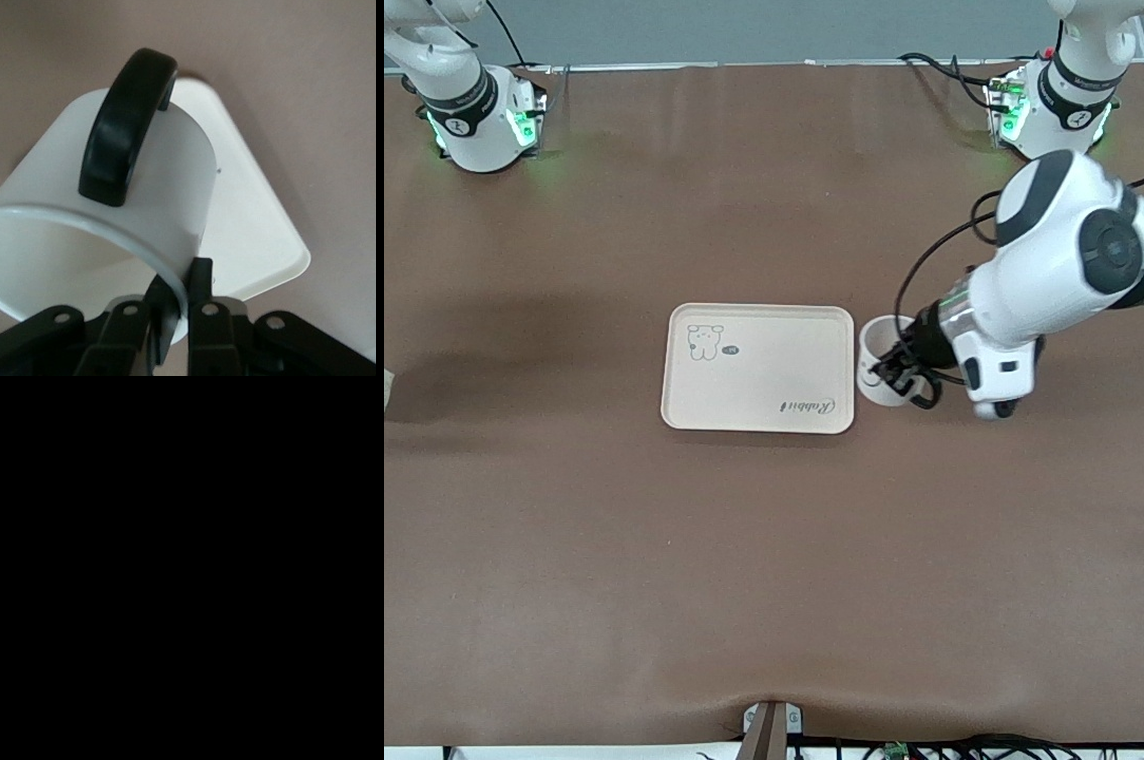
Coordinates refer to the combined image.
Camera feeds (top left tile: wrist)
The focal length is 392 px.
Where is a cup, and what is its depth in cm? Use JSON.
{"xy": [125, 193], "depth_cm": 12.7}
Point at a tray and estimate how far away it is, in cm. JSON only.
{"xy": [261, 223], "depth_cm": 45.1}
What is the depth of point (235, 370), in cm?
8.6
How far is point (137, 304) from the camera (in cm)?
12.0
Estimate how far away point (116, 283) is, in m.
0.195
